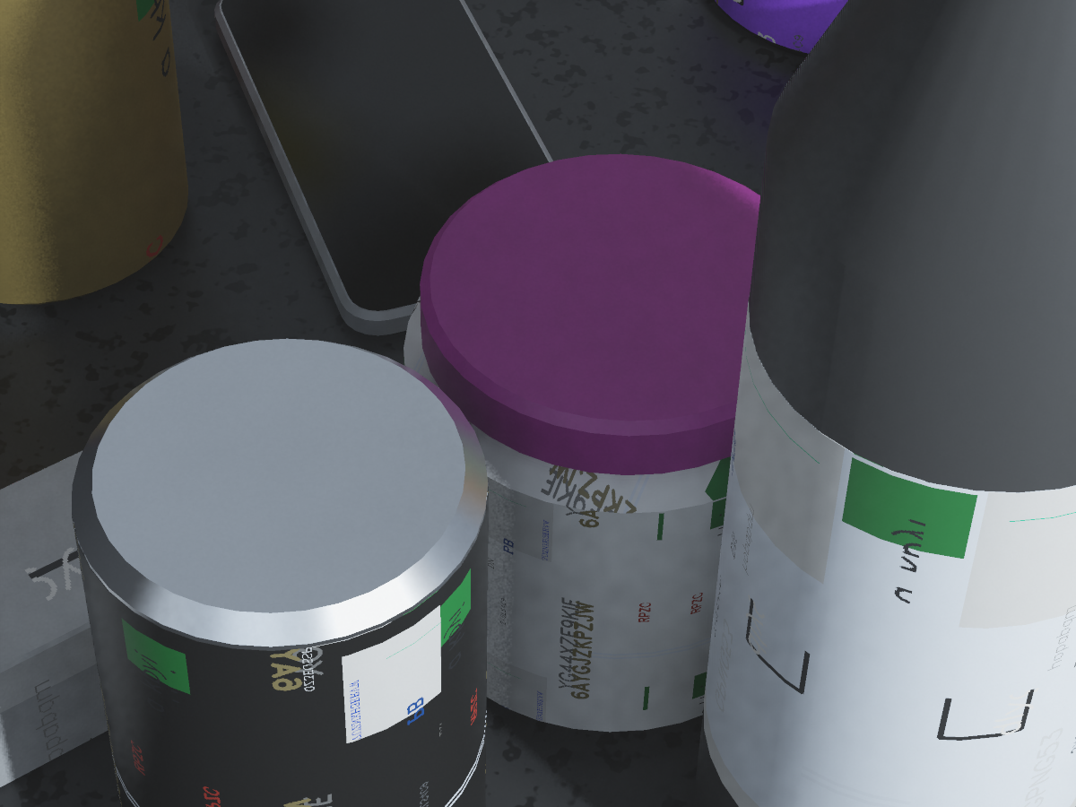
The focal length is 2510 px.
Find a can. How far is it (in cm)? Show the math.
Location: (288, 583)
Opposite edges: (82, 572), (487, 572)
Apparent size = 487 - 82 = 405 px
Actual size: about 7.2 cm
Distance from the camera = focal length * actual size / apparent size = 2510 * 7.2 / 405 = 44.6 cm
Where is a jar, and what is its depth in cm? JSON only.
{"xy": [596, 421], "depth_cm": 47.5}
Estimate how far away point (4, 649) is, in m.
0.509
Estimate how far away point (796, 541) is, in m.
0.420
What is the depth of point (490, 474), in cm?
49.1
